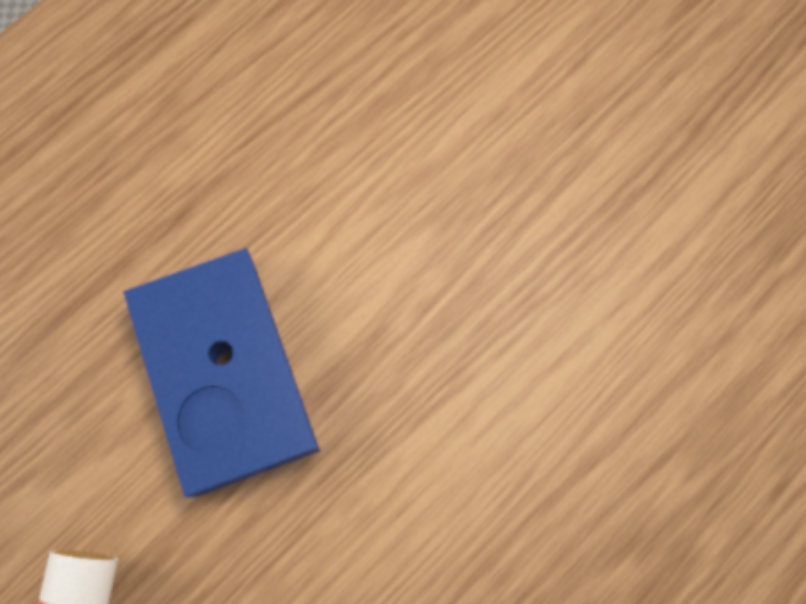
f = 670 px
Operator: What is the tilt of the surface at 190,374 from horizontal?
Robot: 0 degrees
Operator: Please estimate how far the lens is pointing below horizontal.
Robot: 72 degrees
